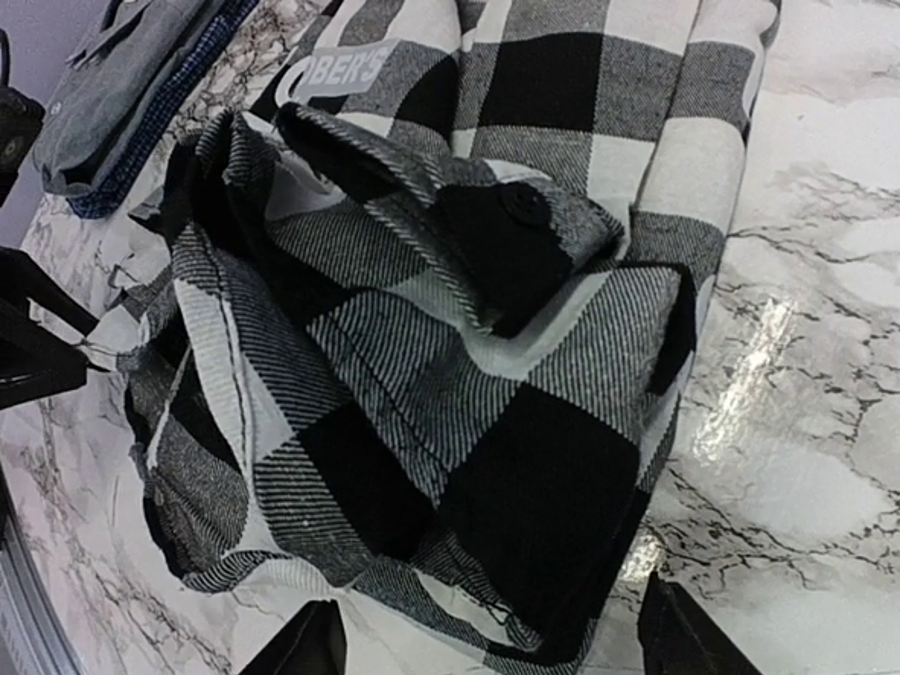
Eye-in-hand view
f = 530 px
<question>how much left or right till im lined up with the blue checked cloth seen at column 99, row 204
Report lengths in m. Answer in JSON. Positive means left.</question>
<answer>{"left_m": 0.269}</answer>
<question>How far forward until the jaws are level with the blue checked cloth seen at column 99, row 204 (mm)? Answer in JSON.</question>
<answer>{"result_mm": 259}</answer>
